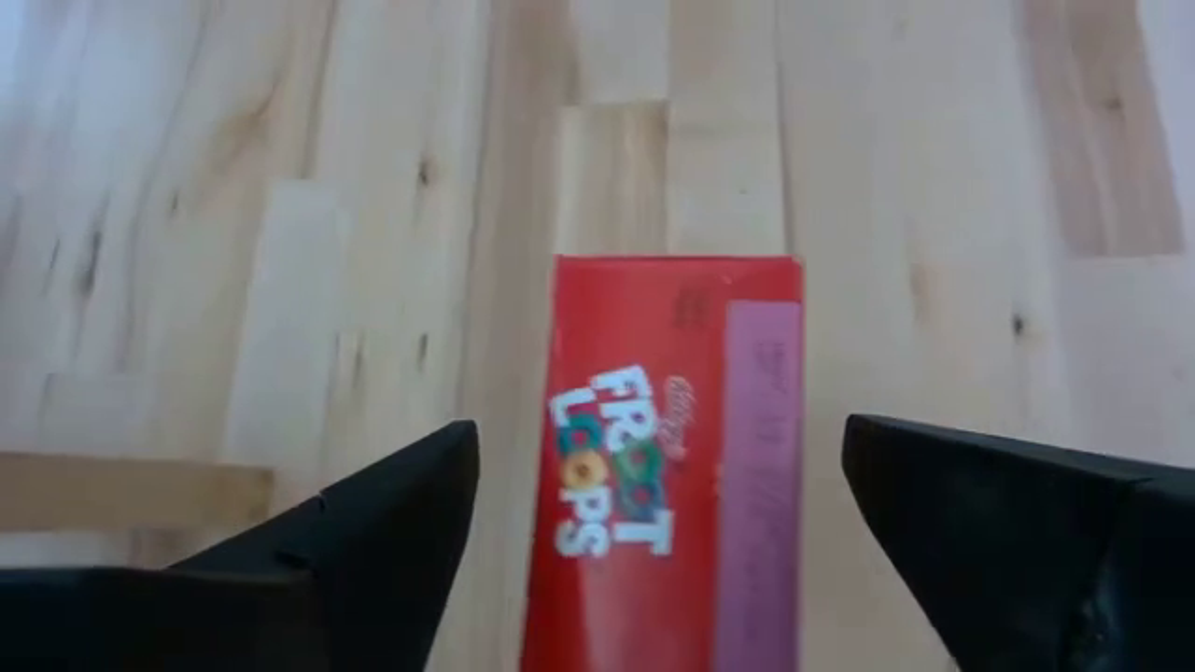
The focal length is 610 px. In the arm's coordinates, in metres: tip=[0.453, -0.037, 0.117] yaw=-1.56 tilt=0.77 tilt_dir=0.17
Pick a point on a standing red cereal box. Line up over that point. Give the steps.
Standing red cereal box: at (673, 458)
Spot straight below the gripper: (658, 447)
Error right in the image: about 0.003 m
Error up in the image: about -0.006 m
Image right, in the arm's axes = (cos(yaw), sin(yaw)) = (cos(-1.56), sin(-1.56)) = (0.011, -1.000)
Image up, in the arm's axes = (-sin(yaw), cos(yaw)) = (1.000, 0.011)
Move = error right * image right + error up * image up = 0.003 * (0.011, -1.000) + (-0.006) * (1.000, 0.011) = (-0.006, -0.003) m
Target = tip + move = (0.453, -0.037) + (-0.006, -0.003) = (0.447, -0.040) m
Length of the move = sqrt((-0.006)^2 + (-0.003)^2) = 0.007 m
Already lined up (within 0.02 m)? 0.007 < 0.02, so yes
